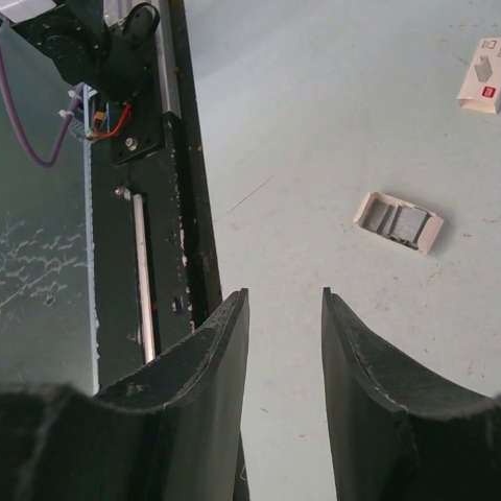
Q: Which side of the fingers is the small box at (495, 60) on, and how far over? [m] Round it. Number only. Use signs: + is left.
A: -0.16
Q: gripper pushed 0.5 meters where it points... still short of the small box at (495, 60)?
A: No
